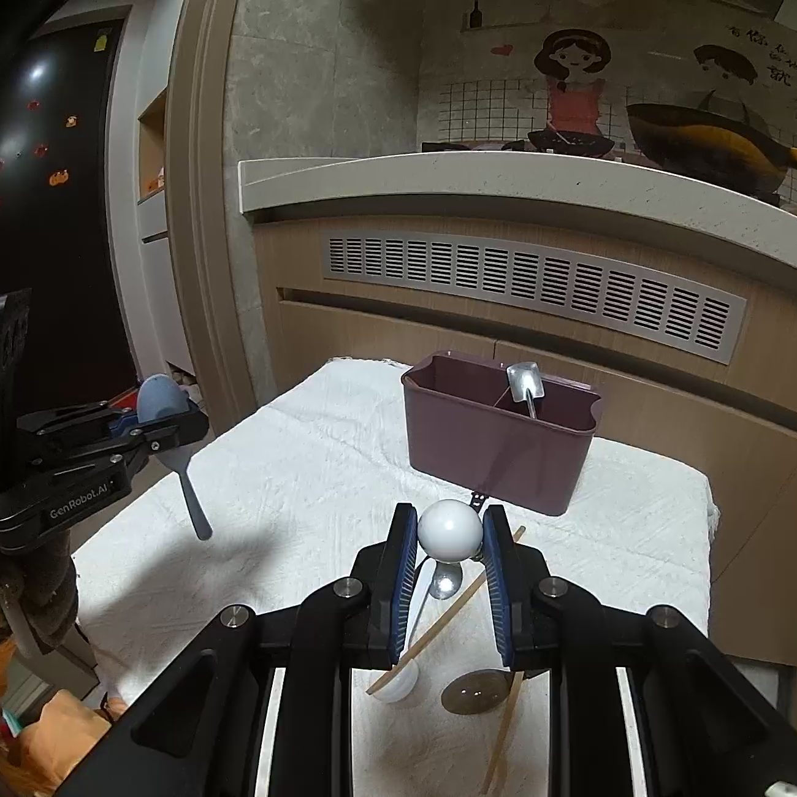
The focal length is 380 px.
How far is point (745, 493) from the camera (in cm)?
38.6
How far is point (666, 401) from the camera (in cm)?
40.2
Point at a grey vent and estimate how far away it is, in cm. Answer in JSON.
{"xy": [674, 311], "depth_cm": 35.1}
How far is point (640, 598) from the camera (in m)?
0.273
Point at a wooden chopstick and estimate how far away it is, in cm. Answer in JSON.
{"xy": [446, 618], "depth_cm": 26.4}
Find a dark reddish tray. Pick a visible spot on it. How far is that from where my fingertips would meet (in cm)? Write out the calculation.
Where the fingertips would meet: at (452, 520), depth ≈ 12.9 cm
Dark reddish tray: at (480, 441), depth ≈ 35.1 cm
Forward = object depth − fingertip depth = 35.1 − 12.9 = 22.2 cm
Right of the fingertips ≈ 2.8 cm
Down from the fingertips ≈ -1.3 cm
Straight-line distance = √(forward² + right² + down²) = √(22.2² + 2.8² + (-1.3)²) = 22.4 cm
